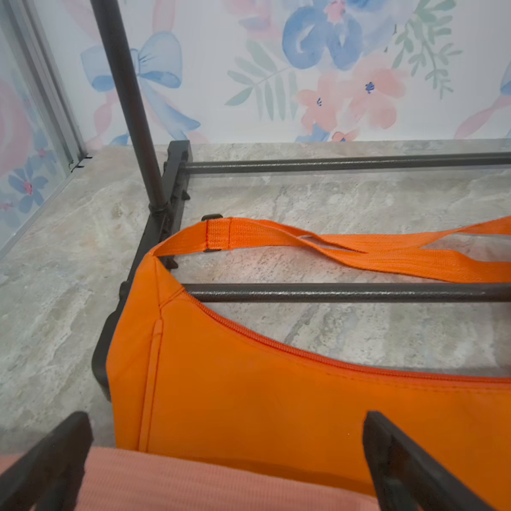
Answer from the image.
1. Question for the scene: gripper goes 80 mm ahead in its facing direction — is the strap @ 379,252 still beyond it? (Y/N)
Y
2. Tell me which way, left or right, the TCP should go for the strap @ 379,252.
Right
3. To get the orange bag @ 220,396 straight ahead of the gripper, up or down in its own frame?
Down
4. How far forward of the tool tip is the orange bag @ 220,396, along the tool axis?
~1.6 in
